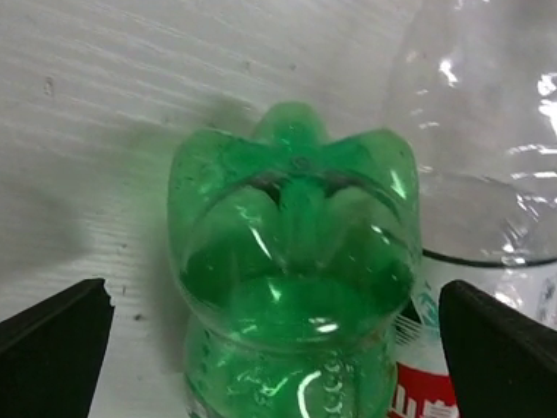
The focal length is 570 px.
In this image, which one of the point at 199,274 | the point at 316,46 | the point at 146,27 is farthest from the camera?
the point at 316,46

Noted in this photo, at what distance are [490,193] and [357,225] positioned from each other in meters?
0.054

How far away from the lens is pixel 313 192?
0.395 feet

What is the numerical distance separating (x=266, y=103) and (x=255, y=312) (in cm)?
6.9

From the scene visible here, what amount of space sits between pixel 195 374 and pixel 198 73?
81 mm

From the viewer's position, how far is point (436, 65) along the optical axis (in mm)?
179

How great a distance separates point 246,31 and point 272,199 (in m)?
0.060

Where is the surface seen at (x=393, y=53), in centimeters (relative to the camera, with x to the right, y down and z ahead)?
(3.6, -4.9, 18.0)

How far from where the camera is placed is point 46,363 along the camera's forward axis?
0.366 feet

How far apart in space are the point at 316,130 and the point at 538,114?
0.075 metres

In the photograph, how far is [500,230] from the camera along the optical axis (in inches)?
6.01

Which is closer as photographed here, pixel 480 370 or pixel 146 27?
pixel 480 370

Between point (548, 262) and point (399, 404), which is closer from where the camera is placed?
point (548, 262)

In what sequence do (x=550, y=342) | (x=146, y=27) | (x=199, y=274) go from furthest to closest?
(x=146, y=27) > (x=199, y=274) > (x=550, y=342)

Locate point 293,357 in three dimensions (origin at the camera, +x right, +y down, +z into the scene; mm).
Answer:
(3, 35, 133)

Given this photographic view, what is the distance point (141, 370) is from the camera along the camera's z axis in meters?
0.183

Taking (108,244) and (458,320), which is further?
(108,244)

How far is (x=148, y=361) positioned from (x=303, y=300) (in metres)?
0.082

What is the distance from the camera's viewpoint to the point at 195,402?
0.161 m

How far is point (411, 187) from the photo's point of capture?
0.135 m

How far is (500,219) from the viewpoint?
154 millimetres

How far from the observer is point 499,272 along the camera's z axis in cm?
15.0

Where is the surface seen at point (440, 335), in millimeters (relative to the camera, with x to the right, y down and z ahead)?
(42, 33, 146)
